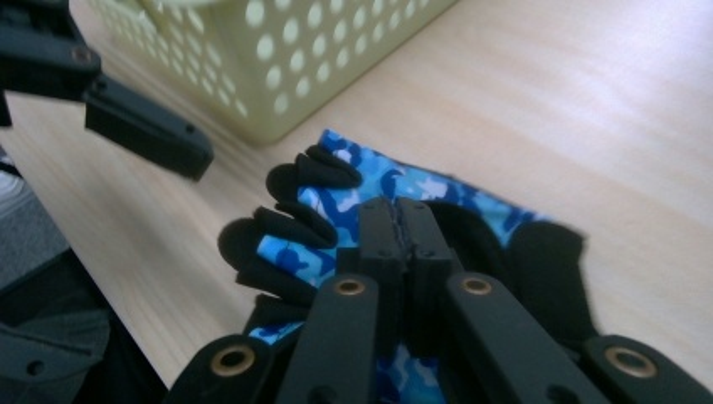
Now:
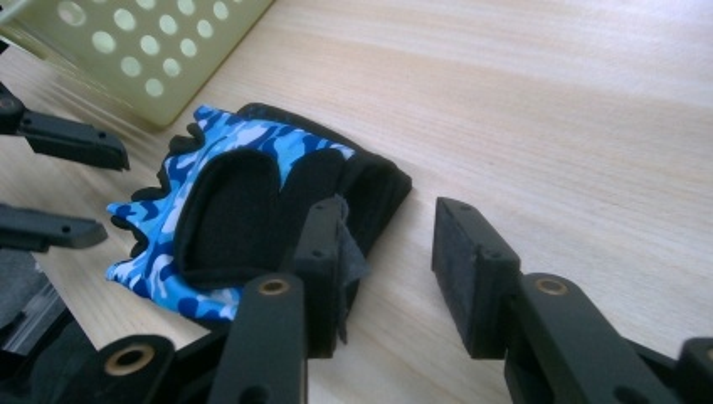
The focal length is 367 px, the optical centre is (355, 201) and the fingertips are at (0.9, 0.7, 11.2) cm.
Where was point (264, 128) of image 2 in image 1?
[441, 183]
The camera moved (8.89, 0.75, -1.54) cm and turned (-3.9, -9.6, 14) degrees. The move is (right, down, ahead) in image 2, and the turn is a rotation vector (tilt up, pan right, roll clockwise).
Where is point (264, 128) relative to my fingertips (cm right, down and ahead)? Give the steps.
In image 1: (441, 183)
Lens distortion: small
With the camera's turn undone = (441, 183) rotated by (3.9, 9.6, -14) degrees = (499, 127)
Shift in x = 499 - 264 = 235 px
Pixels from centre = 499 - 355 = 144 px
Depth = (focal length × move right - pixels from centre × move ahead) / shift = (367 × 8.89 - 144 × (-1.54)) / 235 = (3262.63 - (-221.76)) / 235 = 3484.39 / 235 = 14.8 cm
Right of the camera = (x - centre x) × depth / focal length = (264 - 355) × 14.8 / 367 = -3.7 cm
Down from the camera = (y - centre y) × depth / focal length = (128 - 201) × 14.8 / 367 = -2.9 cm
From the fingertips = (right, down, depth) - fingertips = (-3.7, -2.9, 14.8) - (0.9, 0.7, 11.2) = (-4.6, -3.6, 3.6) cm
Between the fingers? no
